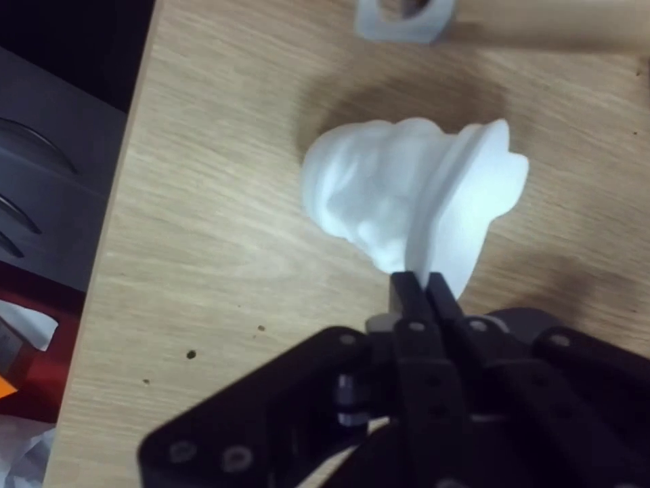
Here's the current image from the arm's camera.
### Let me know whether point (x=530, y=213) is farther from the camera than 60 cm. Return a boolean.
false

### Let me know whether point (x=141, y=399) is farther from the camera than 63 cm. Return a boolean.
false

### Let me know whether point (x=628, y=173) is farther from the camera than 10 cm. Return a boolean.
true

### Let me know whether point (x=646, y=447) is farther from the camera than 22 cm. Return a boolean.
false

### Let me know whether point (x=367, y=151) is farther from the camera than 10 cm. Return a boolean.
true

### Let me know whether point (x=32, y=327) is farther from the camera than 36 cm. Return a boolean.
true

